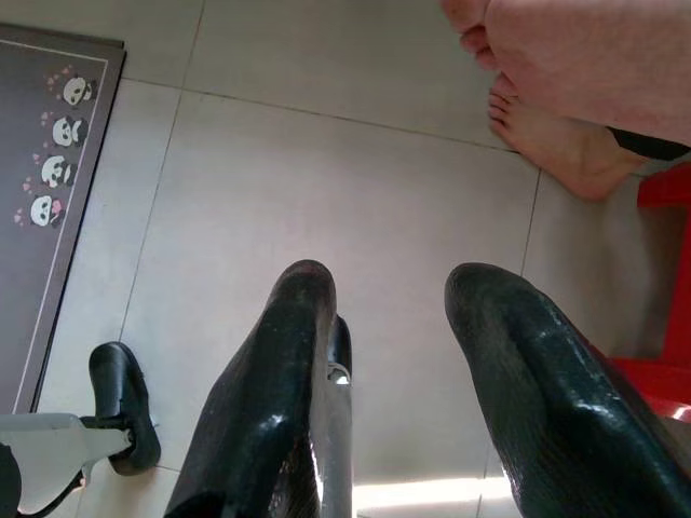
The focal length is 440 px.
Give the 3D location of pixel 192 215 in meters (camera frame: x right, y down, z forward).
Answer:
(-0.239, -0.061, 0.677)

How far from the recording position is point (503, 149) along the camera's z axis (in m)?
0.679

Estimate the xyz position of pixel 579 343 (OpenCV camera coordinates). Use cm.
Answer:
(3.3, 1.3, 6.3)

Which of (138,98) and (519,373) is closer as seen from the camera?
(519,373)

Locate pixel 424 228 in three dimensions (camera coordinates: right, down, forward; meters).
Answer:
(0.120, -0.040, 0.671)

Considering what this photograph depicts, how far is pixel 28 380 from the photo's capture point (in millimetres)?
663

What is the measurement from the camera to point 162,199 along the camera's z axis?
0.679 meters

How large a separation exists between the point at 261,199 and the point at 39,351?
412 mm

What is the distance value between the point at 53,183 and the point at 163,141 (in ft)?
0.601

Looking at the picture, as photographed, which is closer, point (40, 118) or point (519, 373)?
point (519, 373)

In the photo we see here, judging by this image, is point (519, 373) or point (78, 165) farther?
point (78, 165)

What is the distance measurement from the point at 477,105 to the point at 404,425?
1.653 feet

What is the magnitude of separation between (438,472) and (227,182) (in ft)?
1.773

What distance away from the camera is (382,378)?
0.653m

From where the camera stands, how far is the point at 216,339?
0.664 meters

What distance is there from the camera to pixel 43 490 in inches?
15.31

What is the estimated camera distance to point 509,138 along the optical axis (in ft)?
2.183

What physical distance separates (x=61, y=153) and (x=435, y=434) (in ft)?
2.362

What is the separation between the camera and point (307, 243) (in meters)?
0.671

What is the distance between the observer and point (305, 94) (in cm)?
68.6

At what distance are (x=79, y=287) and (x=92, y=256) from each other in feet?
0.170
